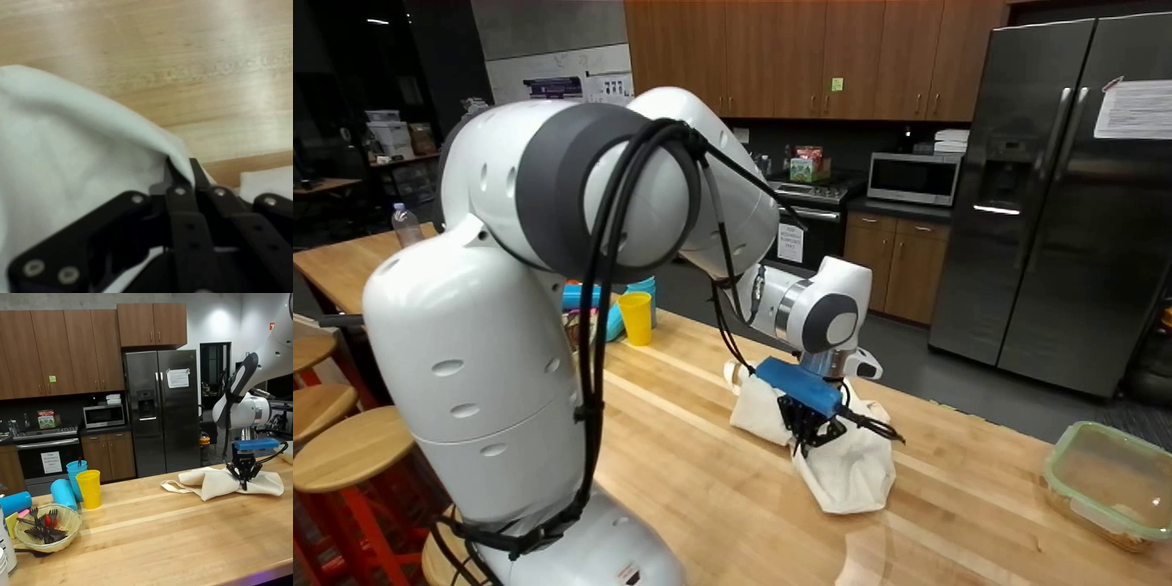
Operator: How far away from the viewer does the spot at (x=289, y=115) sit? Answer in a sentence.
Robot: The spot at (x=289, y=115) sits about 20.0 cm away.
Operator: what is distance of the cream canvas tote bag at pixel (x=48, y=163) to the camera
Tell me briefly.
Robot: Around 18.6 cm.
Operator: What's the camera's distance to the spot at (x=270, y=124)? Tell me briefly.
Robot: 20.0 cm, roughly.
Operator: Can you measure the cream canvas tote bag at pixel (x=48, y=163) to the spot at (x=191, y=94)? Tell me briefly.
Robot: Roughly 10.1 cm.
